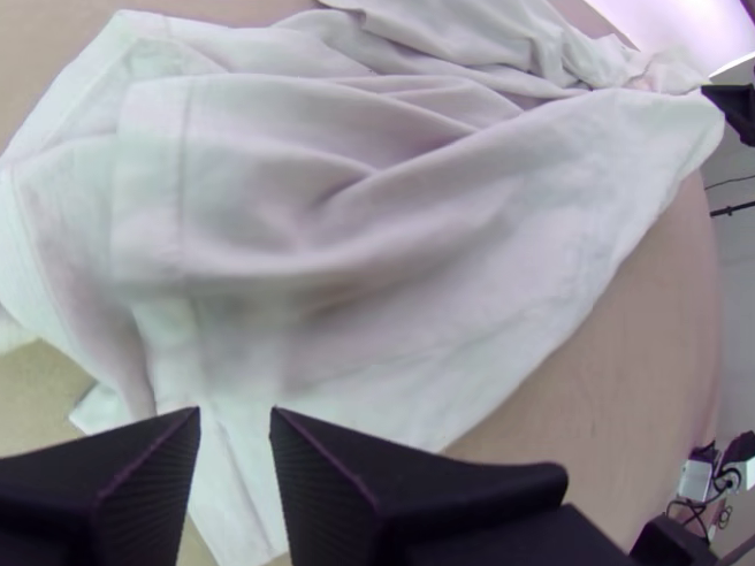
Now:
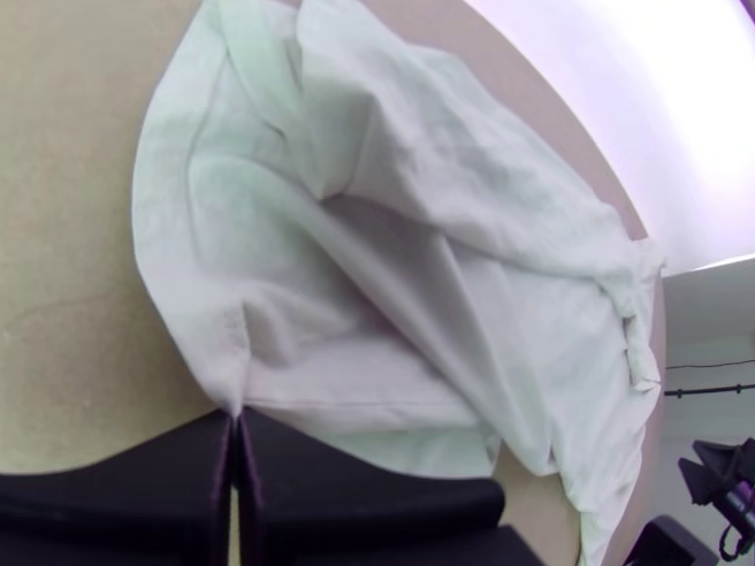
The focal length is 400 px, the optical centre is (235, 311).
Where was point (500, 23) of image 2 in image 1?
out of view
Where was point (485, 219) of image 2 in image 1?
[441, 79]
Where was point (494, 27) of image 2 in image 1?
out of view
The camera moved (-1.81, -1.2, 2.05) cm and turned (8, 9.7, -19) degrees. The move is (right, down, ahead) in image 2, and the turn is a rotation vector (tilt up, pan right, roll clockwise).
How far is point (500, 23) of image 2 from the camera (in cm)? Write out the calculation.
Match in image 1: out of view, so can't triangulate
Estimated depth: about 26.3 cm
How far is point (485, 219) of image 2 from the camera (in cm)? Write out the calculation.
Match in image 1: (441, 79)
Lens distortion: too large to triangulate
Estimated depth: about 16.0 cm
